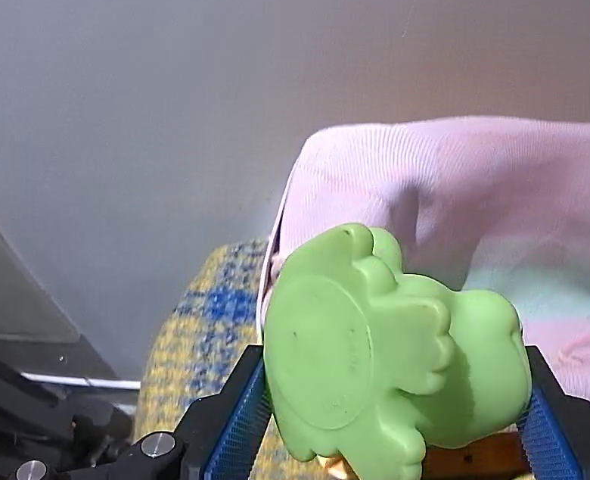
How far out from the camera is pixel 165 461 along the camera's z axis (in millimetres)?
76

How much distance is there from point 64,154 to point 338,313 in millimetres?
443

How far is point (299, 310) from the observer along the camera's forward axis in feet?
0.347

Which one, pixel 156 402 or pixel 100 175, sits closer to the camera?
pixel 156 402

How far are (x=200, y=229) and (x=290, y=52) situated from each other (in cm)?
23.0

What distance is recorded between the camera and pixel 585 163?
269 millimetres

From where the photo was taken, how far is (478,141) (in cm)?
28.3

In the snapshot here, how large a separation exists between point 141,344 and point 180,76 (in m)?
0.477

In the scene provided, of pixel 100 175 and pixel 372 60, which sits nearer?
pixel 372 60

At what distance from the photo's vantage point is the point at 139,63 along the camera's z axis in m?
0.367

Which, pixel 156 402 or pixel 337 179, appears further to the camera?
pixel 156 402

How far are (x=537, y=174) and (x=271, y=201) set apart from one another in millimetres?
264

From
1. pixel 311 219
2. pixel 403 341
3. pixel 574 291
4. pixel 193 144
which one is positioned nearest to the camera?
pixel 403 341

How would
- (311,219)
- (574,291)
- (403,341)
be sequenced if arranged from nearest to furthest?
(403,341)
(311,219)
(574,291)

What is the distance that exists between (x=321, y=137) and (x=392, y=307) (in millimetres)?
235

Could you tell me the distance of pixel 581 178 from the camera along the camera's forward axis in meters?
0.274

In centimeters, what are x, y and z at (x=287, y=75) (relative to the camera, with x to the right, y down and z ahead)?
(-1.0, -13.3, 36.4)

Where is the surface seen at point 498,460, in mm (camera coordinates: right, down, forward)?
(128, 150, 264)

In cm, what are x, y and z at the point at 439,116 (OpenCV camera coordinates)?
(11.9, -10.5, 37.1)

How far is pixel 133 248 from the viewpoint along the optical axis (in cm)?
54.4

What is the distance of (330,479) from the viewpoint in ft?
0.962

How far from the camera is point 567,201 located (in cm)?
28.5

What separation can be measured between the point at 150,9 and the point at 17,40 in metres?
0.145
